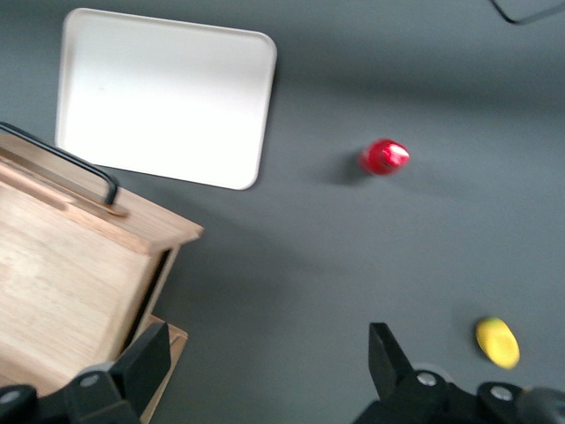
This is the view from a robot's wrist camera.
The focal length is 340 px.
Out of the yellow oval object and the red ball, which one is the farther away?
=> yellow oval object
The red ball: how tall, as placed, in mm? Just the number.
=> 178
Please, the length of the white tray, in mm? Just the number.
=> 383
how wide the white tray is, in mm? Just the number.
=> 266
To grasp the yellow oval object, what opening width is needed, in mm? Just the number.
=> 55
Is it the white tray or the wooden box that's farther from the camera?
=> white tray
